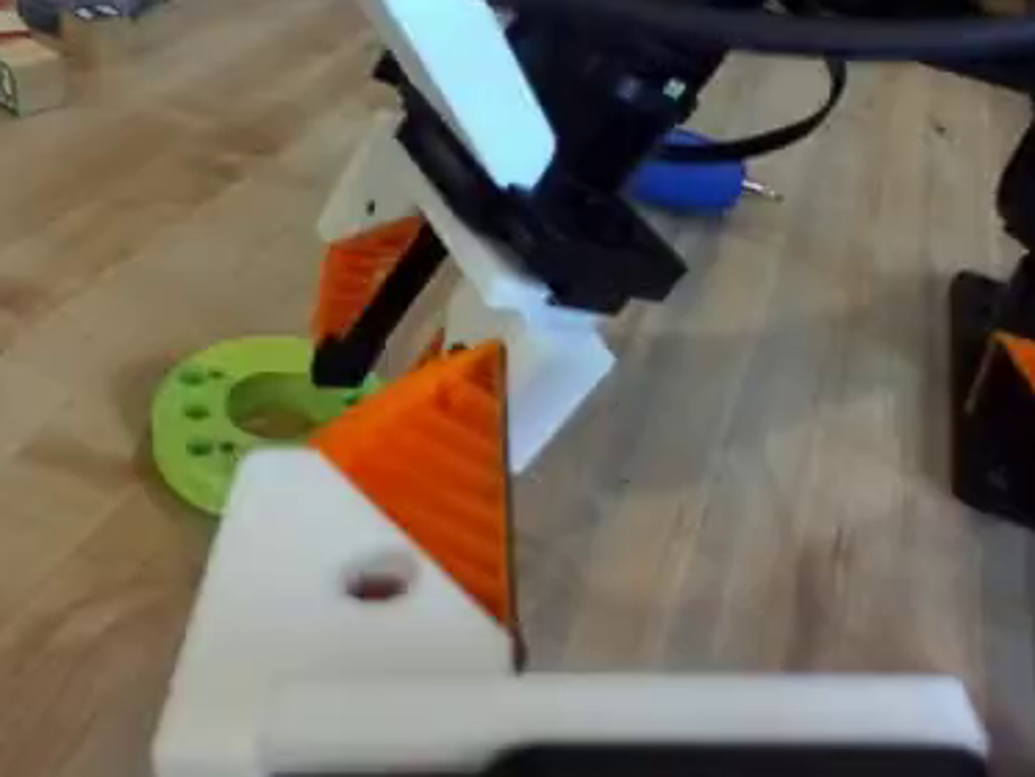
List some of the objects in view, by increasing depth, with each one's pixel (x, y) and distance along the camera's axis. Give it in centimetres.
- blue screwdriver: [689, 190]; 57.4 cm
- wooden letter block: [92, 34]; 59.8 cm

